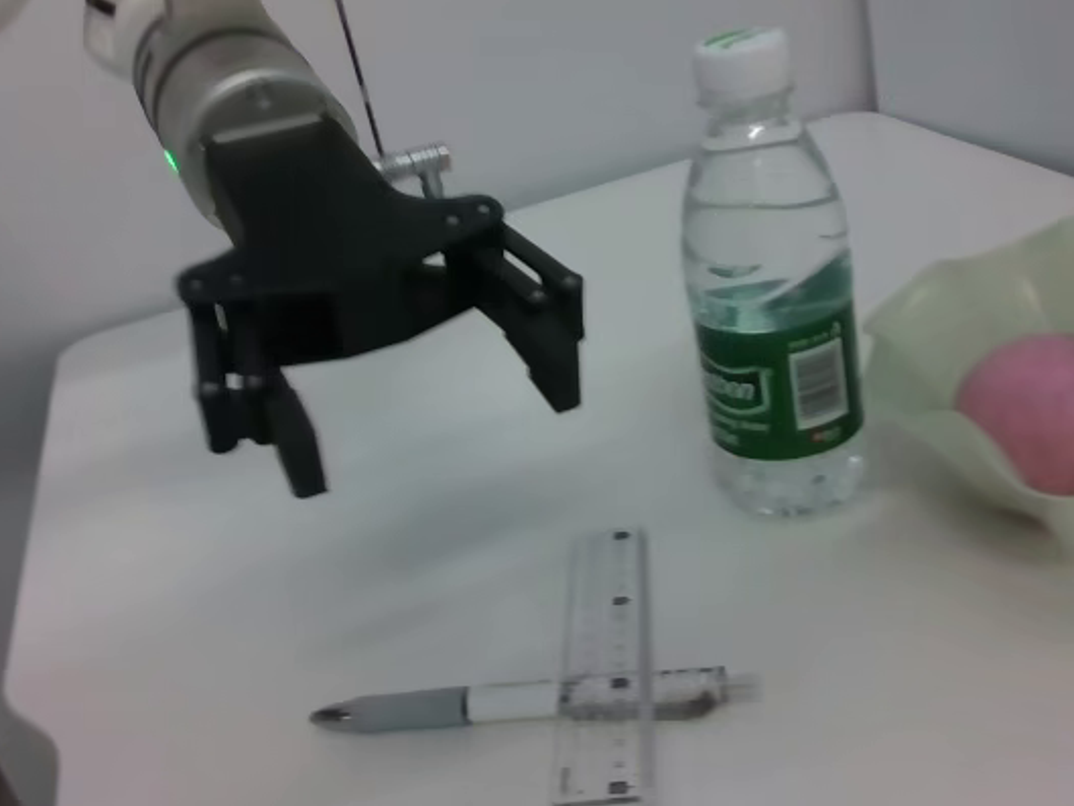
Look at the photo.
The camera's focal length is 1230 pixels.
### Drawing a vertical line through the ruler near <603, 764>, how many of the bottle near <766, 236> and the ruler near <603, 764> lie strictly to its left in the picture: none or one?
None.

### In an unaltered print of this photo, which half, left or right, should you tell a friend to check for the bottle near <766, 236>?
Right.

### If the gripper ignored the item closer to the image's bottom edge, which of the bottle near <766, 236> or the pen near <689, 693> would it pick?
The bottle.

